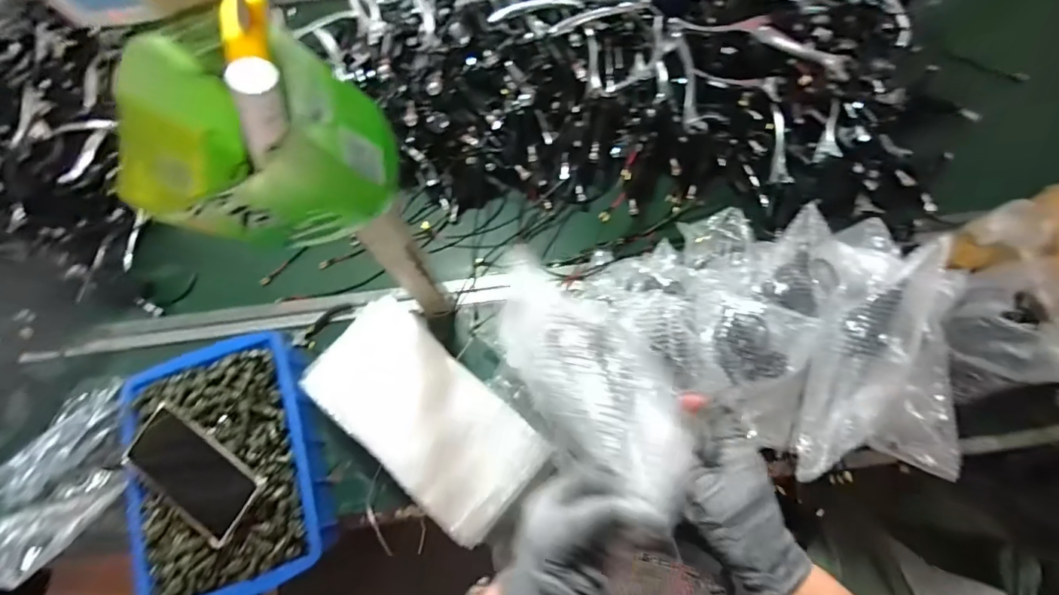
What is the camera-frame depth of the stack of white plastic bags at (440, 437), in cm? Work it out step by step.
Edges: (339, 335), (513, 503)
Physical span across the line of sight ≈ 30.3 cm
Apparent span = √((513 - 339)² + (503 - 335)²) = 242 px
Focal length ≈ 480 px
Depth = focal length · physical span / apparent span = 480 · 30.3 / 242 = 60.1 cm
